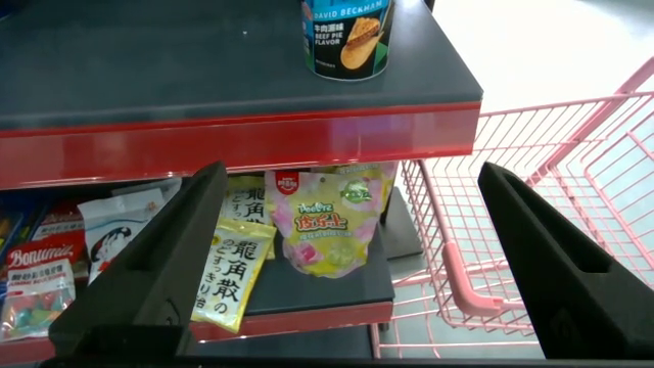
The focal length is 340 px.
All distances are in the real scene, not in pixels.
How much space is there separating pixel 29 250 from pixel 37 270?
4.8cm

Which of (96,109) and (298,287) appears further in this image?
(298,287)

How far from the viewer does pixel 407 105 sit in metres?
0.234

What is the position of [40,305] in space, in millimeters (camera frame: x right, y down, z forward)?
(-438, 188, 514)

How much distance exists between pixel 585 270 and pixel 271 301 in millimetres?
520

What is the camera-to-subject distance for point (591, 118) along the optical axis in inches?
24.03

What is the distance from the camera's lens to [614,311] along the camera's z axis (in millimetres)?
67

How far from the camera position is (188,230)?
0.088m

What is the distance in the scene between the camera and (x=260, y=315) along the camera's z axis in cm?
53.9

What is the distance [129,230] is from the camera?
1.876 feet

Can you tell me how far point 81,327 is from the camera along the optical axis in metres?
0.061

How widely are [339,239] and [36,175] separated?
14.75 inches

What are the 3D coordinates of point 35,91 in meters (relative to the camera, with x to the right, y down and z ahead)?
(-0.210, -0.067, 0.242)

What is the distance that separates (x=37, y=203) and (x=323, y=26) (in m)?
0.692

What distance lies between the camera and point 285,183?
480 millimetres

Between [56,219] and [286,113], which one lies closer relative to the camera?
[286,113]

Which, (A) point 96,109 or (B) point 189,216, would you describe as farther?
(A) point 96,109
